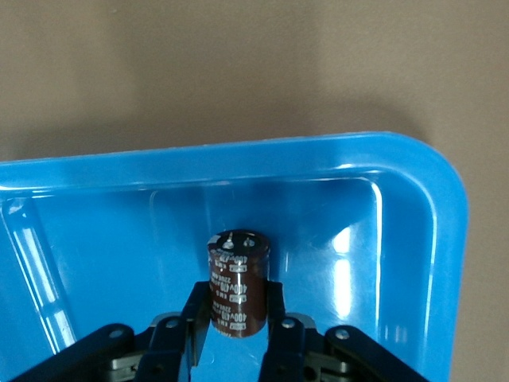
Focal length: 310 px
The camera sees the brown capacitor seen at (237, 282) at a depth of 5.4 in.
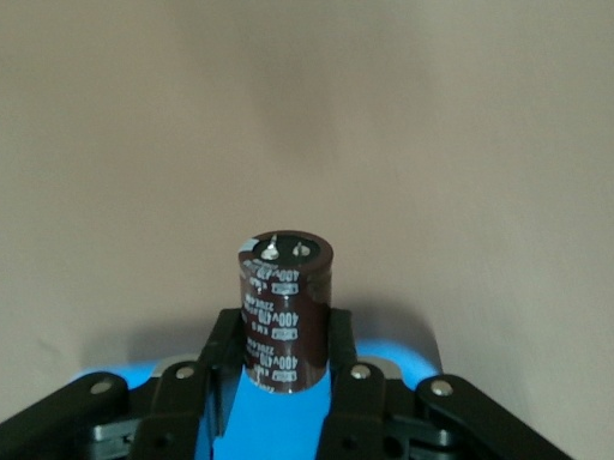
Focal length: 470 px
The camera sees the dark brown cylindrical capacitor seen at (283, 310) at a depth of 5.4 in.
